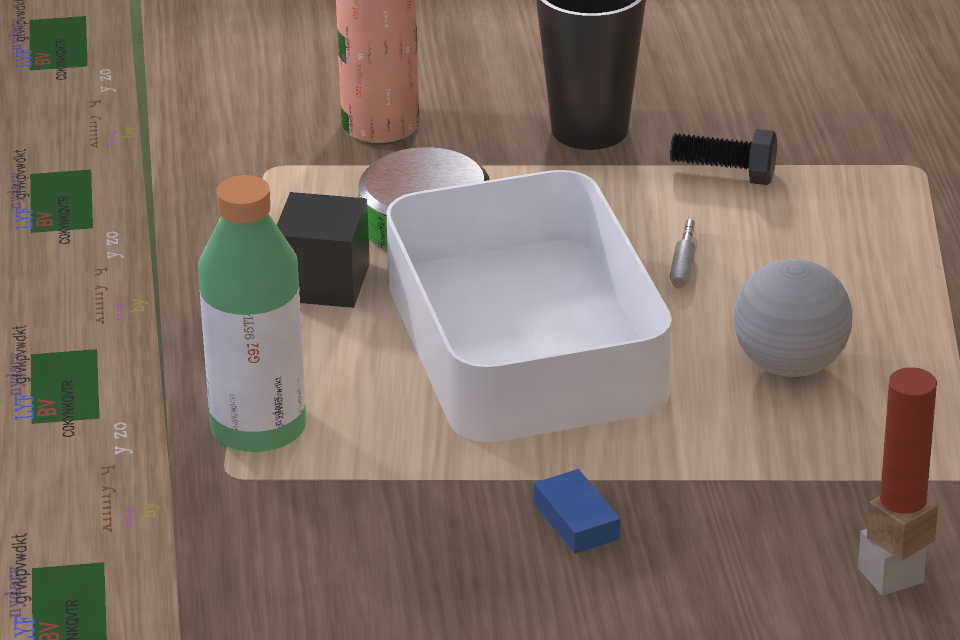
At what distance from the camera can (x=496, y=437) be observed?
1.892 metres

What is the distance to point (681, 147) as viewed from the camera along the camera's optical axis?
2120mm

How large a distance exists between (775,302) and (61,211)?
1624 mm

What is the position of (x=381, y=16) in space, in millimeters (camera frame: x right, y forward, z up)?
(-65, 2103, 199)

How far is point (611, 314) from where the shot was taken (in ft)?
6.539

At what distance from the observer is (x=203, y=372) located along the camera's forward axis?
6.413 ft

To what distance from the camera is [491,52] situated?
2.263m

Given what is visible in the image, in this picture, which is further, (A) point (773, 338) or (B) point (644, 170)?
(B) point (644, 170)

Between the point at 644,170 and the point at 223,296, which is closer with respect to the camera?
the point at 223,296

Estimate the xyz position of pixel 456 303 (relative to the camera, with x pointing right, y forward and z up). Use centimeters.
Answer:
(-1.5, 200.5, 1.0)

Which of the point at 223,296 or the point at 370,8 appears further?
the point at 370,8

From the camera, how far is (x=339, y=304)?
200.8cm

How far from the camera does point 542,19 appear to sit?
6.927 ft

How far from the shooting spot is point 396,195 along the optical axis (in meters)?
2.048

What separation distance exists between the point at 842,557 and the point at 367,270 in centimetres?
39.9

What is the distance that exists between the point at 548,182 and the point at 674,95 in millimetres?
211

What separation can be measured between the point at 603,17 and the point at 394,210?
0.202 metres
